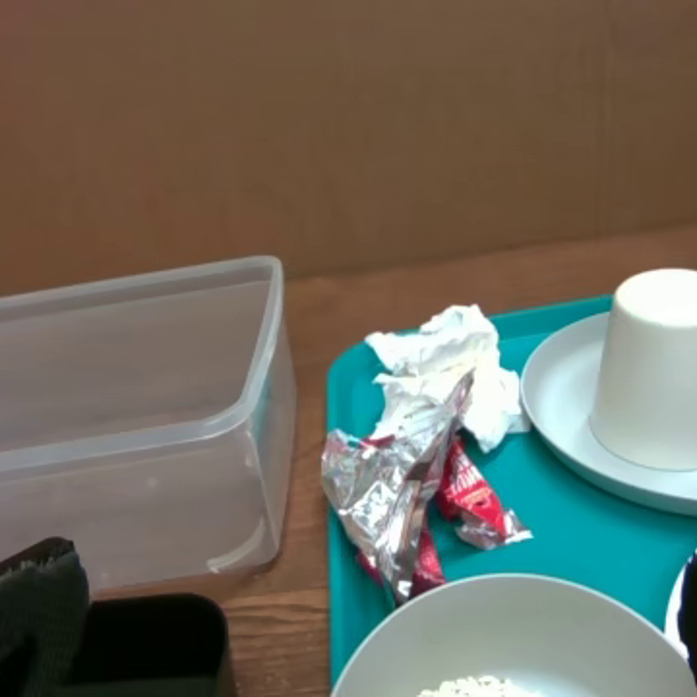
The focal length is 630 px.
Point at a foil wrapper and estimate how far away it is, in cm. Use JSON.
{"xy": [382, 483], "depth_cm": 28.9}
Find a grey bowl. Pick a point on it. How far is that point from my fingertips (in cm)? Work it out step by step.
Where the fingertips would meet: pixel (378, 573), depth ≈ 9.5 cm
Grey bowl: pixel (541, 620), depth ≈ 22.5 cm
Forward = object depth - fingertip depth = 22.5 - 9.5 = 13.0 cm
Right of the fingertips ≈ 5.7 cm
Down from the fingertips ≈ 6.3 cm
Distance = √(forward² + right² + down²) = √(13.0² + 5.7² + 6.3²) = 15.5 cm
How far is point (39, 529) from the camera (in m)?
0.28
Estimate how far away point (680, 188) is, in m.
0.59
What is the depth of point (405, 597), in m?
0.26
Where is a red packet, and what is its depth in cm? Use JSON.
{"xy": [479, 498], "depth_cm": 30.6}
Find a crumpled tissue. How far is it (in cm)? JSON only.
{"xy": [440, 359], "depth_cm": 36.8}
